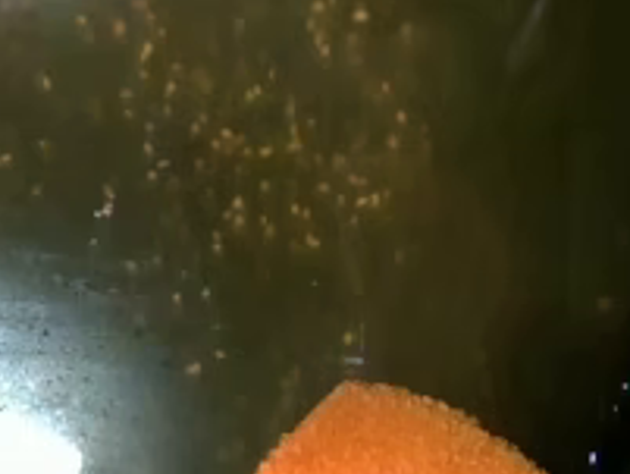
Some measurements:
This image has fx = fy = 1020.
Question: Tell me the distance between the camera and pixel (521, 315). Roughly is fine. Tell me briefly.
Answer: Close to 5 inches.

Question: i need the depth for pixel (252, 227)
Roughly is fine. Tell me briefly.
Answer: 5 inches.

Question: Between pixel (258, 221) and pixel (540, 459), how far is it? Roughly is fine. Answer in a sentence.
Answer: They're about 2 inches apart.

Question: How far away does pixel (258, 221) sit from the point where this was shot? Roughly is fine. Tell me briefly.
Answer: 5 inches, roughly.

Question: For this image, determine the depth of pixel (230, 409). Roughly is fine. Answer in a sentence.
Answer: It's 6 inches away.

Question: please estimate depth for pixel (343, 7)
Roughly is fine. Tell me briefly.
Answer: 5 inches.

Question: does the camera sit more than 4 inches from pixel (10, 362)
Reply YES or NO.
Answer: YES

